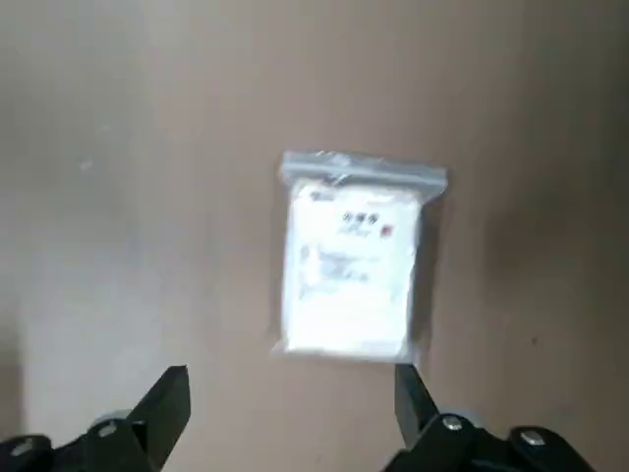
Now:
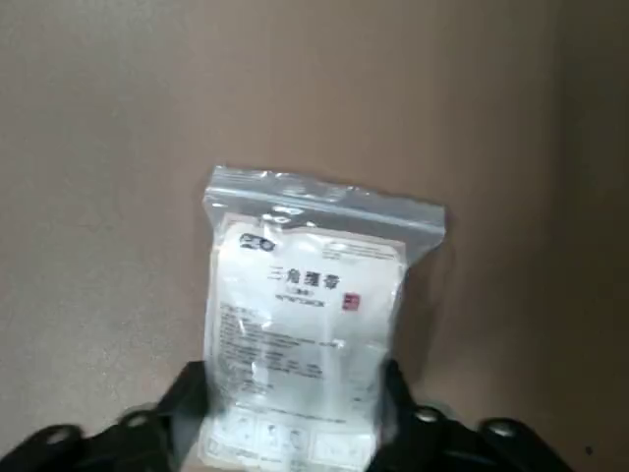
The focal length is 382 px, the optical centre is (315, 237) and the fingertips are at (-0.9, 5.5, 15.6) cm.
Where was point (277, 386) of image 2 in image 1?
[340, 290]
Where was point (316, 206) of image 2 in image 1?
[359, 170]
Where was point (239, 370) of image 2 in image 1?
[313, 282]
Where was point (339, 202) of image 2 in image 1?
[374, 167]
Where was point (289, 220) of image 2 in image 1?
[341, 181]
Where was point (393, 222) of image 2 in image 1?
[411, 179]
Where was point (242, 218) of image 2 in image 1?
[310, 182]
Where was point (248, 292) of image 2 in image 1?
[316, 229]
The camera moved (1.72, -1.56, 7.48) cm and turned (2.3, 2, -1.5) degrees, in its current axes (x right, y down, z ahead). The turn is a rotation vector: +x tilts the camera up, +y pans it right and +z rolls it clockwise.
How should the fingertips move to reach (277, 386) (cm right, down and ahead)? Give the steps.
In image 1: (340, 290)
Lens distortion: small
Without the rotation = (340, 290) rotated by (-2.3, -2, 1.5) degrees = (325, 306)
Shift in y = 306 - 386 = -80 px
Pixels from centre = 306 - 237 = 69 px
Depth = (focal length · move down - pixels from centre · move ahead) / shift = (382 · (-1.56) - 69 · 7.48) / (-80) = (-595.92 - 516.12) / (-80) = -1112.04 / (-80) = 13.9 cm
Right of the camera = (x - centre x) · depth / focal length = (277 - 315) · 13.9 / 382 = -1.4 cm
Down from the camera = (y - centre y) · depth / focal length = (386 - 237) · 13.9 / 382 = 5.4 cm
Offset = (right, down, depth) - fingertips = (-1.4, 5.4, 13.9) - (-0.9, 5.5, 15.6) = (-0.5, -0.1, -1.7) cm
Between the fingers? yes
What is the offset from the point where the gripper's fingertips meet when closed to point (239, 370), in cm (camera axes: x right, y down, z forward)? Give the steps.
In image 1: (313, 282)
Lens distortion: small
Without the rotation = (313, 282) rotated by (-2.3, -2, 1.5) degrees = (298, 297)
Shift in y = 297 - 370 = -73 px
Pixels from centre = 297 - 237 = 60 px
Depth = (focal length · move down - pixels from centre · move ahead) / shift = (382 · (-1.56) - 60 · 7.48) / (-73) = (-595.92 - 448.8) / (-73) = -1044.72 / (-73) = 14.3 cm
Right of the camera = (x - centre x) · depth / focal length = (239 - 315) · 14.3 / 382 = -2.8 cm
Down from the camera = (y - centre y) · depth / focal length = (370 - 237) · 14.3 / 382 = 5.0 cm
Offset = (right, down, depth) - fingertips = (-2.8, 5.0, 14.3) - (-0.9, 5.5, 15.6) = (-1.9, -0.5, -1.3) cm
Between the fingers? yes
